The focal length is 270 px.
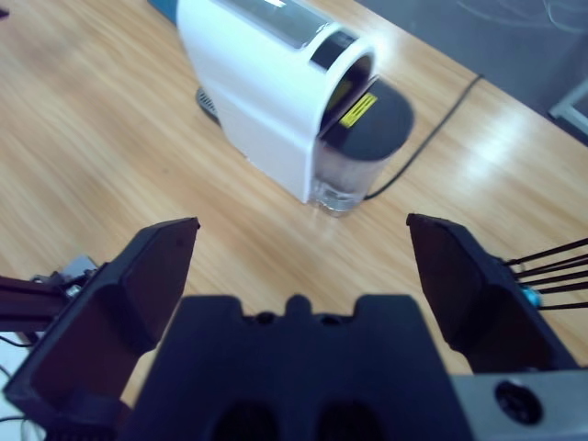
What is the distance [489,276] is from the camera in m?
0.073

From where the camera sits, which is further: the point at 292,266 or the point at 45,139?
the point at 45,139

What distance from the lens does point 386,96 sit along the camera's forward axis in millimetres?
286

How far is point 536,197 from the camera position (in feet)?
1.443

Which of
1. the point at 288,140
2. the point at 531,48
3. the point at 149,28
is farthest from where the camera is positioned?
the point at 531,48

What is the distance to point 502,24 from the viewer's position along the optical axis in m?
1.584

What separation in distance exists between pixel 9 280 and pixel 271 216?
0.304 meters

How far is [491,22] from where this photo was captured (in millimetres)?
1586

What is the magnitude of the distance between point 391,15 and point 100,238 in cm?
191.7

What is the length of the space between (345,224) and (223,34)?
279 millimetres

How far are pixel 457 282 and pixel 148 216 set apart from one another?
43.7 centimetres

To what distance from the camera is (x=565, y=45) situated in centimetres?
156.3

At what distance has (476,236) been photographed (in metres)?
0.418

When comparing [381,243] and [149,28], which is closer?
[381,243]

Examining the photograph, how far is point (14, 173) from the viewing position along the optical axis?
0.433 metres

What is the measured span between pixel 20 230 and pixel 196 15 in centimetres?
41.1

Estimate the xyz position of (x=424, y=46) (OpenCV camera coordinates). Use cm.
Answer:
(24.3, -36.5, 53.0)

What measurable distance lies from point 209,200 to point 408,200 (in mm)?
313

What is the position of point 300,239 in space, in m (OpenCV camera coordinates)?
(0.000, 0.010, 0.411)

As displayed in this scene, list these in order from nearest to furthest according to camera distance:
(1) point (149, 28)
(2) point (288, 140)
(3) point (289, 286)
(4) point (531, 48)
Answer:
(2) point (288, 140), (3) point (289, 286), (1) point (149, 28), (4) point (531, 48)

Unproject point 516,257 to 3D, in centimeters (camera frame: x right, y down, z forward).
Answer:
(32.6, 3.7, 40.9)

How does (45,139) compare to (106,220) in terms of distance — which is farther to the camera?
(45,139)

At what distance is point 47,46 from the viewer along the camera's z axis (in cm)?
51.1
